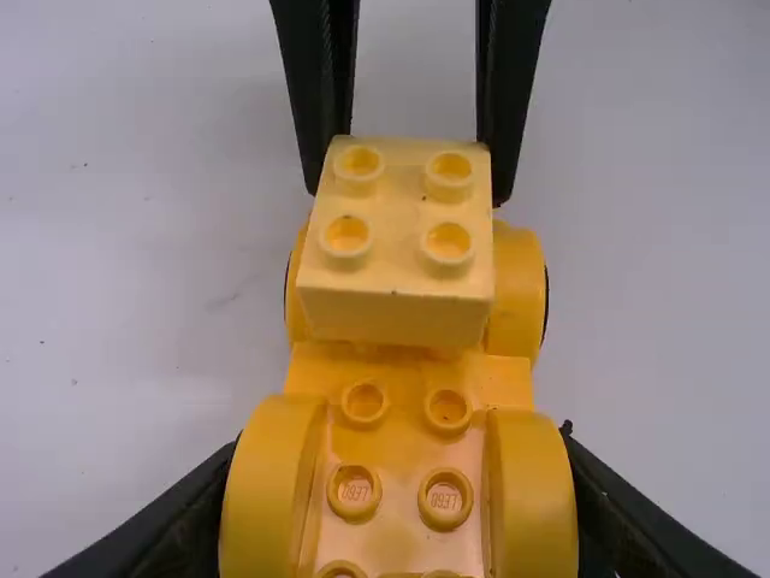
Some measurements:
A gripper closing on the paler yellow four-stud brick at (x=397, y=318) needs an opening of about 0.032 m.
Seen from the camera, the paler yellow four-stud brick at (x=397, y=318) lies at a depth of 0.082 m.
